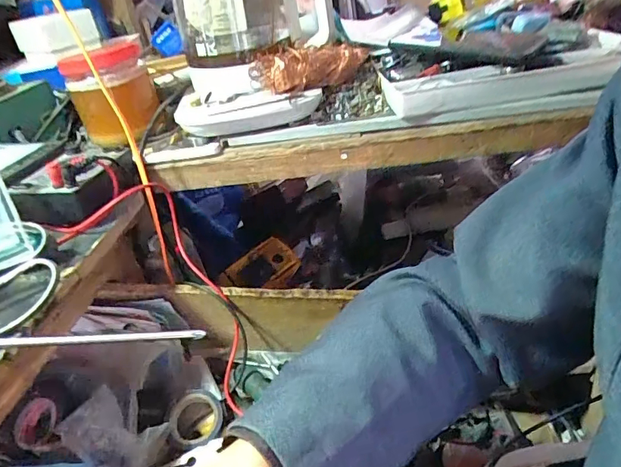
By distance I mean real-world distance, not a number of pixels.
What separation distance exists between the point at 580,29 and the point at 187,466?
61.3cm

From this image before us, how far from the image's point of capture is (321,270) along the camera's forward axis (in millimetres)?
902

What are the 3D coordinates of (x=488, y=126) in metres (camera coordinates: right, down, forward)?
(0.178, -0.106, 0.473)

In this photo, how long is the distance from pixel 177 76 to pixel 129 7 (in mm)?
297

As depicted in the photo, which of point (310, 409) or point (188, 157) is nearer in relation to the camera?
point (310, 409)

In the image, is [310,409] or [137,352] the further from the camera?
[137,352]

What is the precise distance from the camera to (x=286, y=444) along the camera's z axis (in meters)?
0.252

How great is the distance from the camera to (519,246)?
309 mm

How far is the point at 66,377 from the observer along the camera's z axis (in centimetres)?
44.6

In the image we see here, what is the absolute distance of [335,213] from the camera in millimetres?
949

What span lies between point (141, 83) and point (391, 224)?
0.491 m

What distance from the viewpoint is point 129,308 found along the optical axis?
474 mm

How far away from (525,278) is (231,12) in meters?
0.636

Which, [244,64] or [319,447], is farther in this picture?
[244,64]

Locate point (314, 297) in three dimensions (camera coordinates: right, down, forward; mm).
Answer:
(4, 63, 465)

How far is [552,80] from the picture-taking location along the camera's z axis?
1.559 ft

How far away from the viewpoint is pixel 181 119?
20.46 inches

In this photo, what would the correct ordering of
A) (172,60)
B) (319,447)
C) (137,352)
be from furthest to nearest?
1. (172,60)
2. (137,352)
3. (319,447)

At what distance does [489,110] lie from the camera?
0.476m

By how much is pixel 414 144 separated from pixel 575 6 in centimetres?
205.8

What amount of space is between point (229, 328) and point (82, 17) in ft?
1.723

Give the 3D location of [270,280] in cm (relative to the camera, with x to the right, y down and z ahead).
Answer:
(-7.3, 8.5, 86.9)

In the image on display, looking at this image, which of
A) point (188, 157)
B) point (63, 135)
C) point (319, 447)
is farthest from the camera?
point (63, 135)
